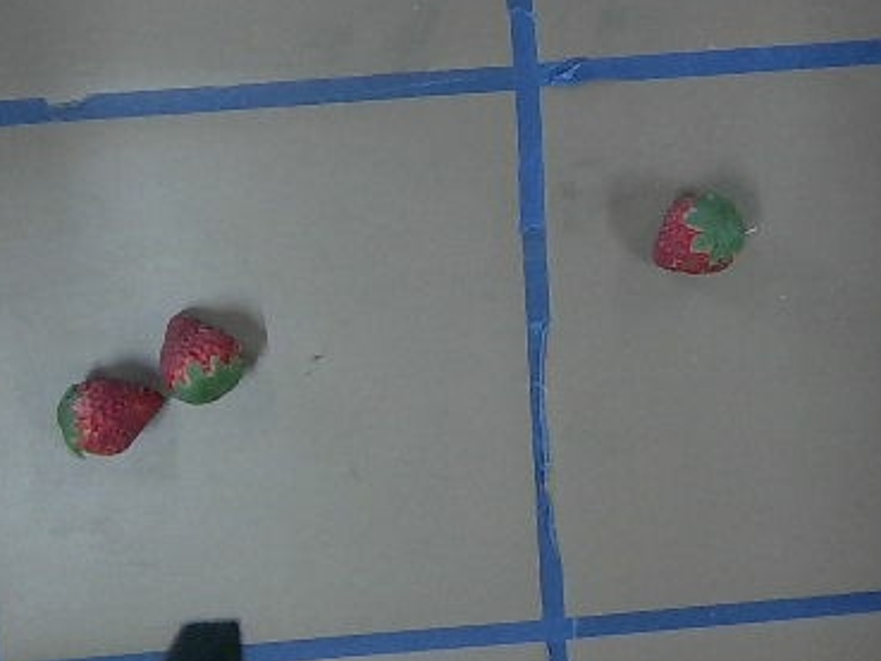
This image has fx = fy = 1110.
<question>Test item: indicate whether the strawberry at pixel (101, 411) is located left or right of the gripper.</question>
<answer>Left.</answer>
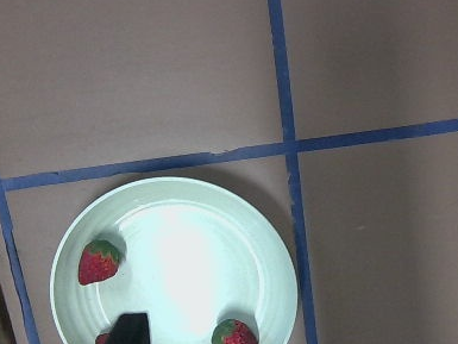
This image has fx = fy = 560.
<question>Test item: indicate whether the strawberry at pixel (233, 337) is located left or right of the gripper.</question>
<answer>Left.</answer>
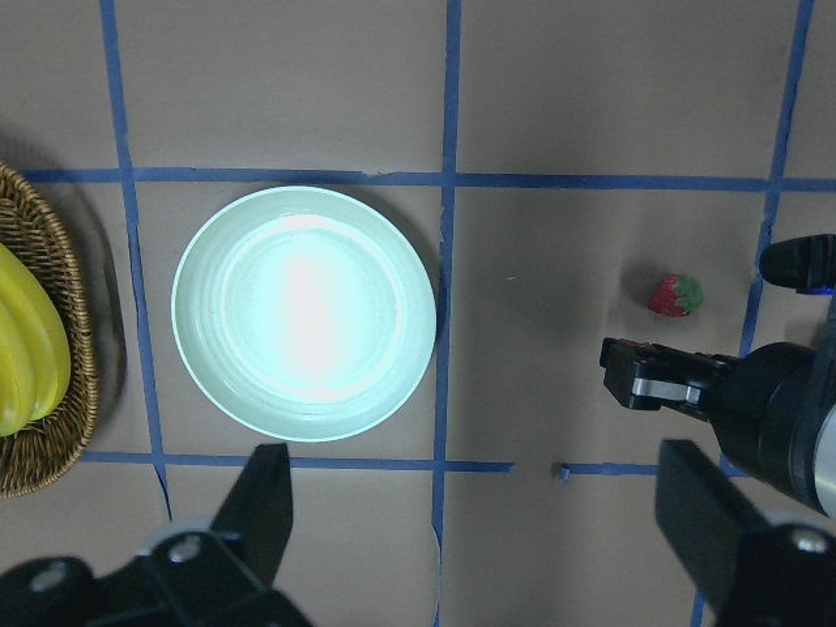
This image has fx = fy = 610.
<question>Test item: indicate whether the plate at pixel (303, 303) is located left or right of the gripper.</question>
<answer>Left.</answer>
